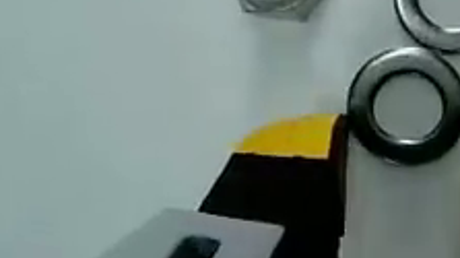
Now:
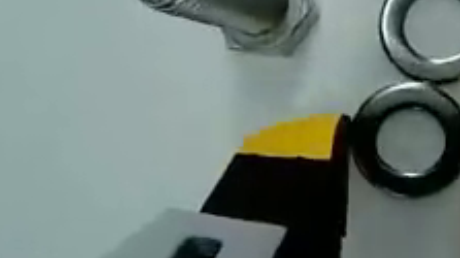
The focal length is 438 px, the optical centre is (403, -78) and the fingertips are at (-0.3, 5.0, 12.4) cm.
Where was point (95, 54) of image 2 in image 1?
[105, 17]
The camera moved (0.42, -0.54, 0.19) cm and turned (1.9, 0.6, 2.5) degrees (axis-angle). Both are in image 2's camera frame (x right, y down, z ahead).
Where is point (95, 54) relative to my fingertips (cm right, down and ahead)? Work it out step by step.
Match in image 1: (105, 17)
Lens distortion: too large to triangulate
Estimated depth ≈ 13.3 cm
Right of the camera ≈ -11.9 cm
Down from the camera ≈ 5.1 cm
Offset = (right, down, depth) - fingertips = (-11.9, 5.1, 13.3) - (-0.3, 5.0, 12.4) = (-11.6, 0.1, 0.9) cm
Between the fingers? no
